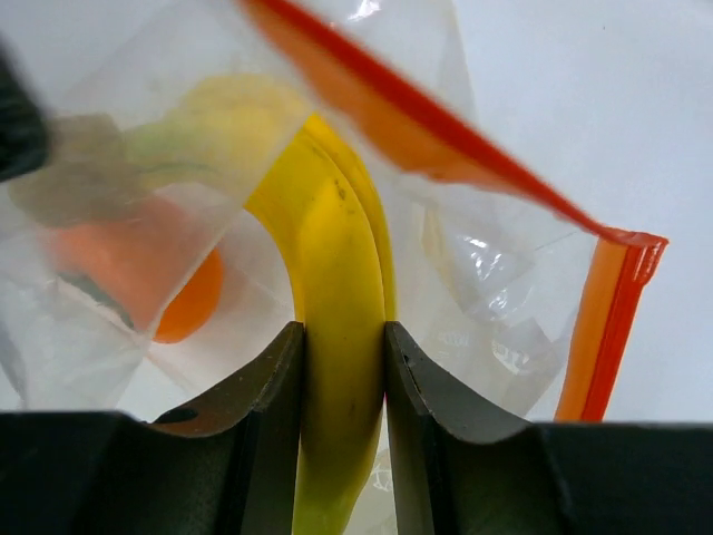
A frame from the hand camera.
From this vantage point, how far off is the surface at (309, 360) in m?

0.131 metres

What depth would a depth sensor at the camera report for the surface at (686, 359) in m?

0.272 metres

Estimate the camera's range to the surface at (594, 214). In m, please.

0.277 metres

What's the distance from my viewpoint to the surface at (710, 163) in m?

0.283 metres

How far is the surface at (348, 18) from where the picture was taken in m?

0.269 metres

